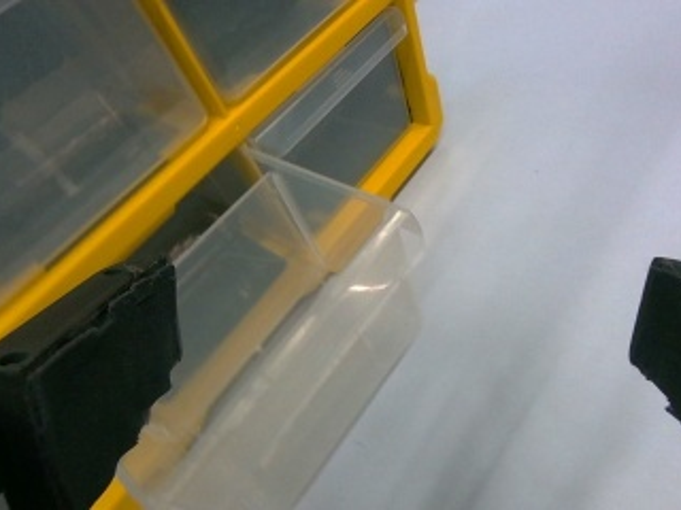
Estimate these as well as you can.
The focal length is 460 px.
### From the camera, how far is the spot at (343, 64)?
0.232 m

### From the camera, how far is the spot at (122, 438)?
0.073 m

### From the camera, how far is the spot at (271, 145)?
0.213 m

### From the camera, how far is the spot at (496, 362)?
0.220 m

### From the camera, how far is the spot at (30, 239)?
0.164 m

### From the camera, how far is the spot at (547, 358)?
0.214 m

